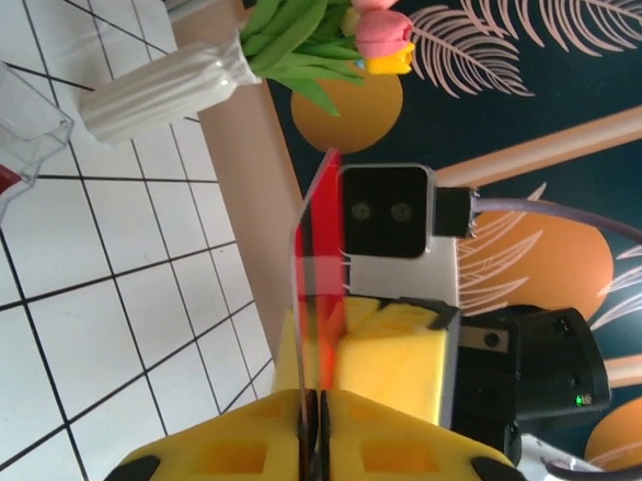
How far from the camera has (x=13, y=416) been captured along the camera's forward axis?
0.288 meters

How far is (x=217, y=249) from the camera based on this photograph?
634mm

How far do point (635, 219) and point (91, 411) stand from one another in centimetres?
72.1

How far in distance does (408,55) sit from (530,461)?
1.115 feet

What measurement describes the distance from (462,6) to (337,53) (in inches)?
14.90

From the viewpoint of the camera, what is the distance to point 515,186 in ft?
2.161

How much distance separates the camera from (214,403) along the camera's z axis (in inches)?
20.33

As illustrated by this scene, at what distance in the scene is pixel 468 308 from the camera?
682mm

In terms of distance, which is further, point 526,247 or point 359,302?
point 526,247

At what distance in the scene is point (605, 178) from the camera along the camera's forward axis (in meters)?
0.632

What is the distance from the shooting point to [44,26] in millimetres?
419

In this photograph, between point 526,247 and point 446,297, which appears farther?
point 526,247

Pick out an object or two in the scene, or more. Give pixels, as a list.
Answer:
- credit card [318, 270]

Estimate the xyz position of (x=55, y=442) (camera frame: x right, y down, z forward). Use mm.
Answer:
(-198, 150, 311)

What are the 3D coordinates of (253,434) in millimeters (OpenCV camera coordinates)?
(-11, 32, 70)

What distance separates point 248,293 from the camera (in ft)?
2.266

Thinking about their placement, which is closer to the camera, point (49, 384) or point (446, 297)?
point (446, 297)

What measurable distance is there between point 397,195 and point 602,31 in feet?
2.024
